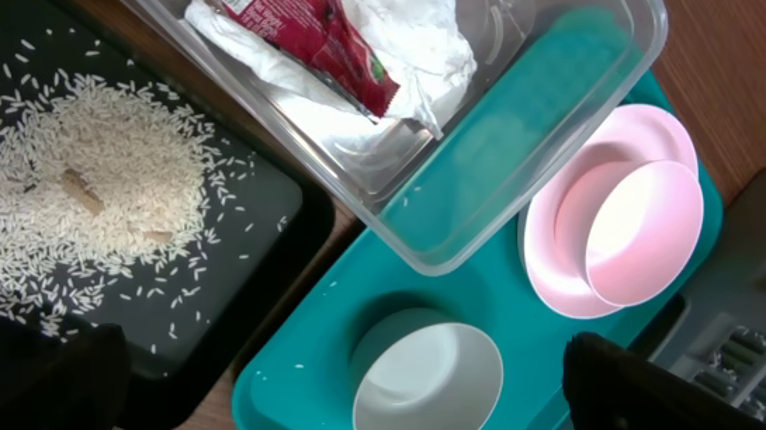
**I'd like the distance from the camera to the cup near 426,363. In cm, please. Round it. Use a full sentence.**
Along the camera's viewing axis, the cup near 426,363 is 37cm out.

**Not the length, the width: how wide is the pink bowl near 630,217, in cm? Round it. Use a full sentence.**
Side to side, the width of the pink bowl near 630,217 is about 12cm.

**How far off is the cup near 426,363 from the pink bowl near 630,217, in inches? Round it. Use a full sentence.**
The distance separating the pink bowl near 630,217 and the cup near 426,363 is roughly 9in.

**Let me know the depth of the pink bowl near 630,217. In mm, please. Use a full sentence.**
The pink bowl near 630,217 is at a depth of 394mm.

